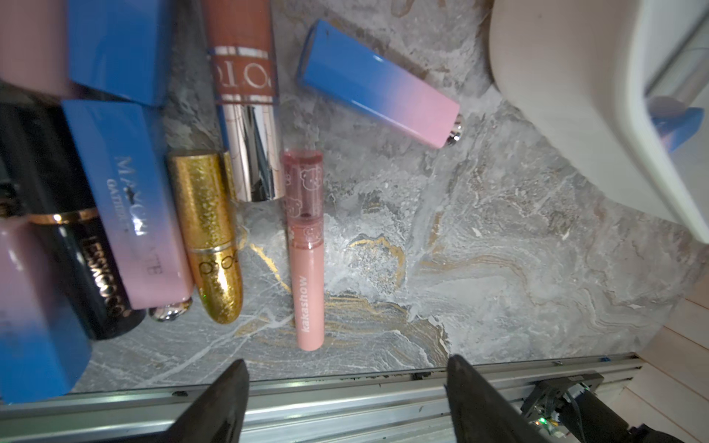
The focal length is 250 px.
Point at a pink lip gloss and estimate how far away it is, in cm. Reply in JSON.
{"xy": [311, 177], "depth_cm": 10.4}
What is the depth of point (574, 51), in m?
0.085
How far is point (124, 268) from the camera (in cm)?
8.9
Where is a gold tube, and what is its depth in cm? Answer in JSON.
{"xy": [195, 168], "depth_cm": 8.9}
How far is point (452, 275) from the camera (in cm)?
18.4
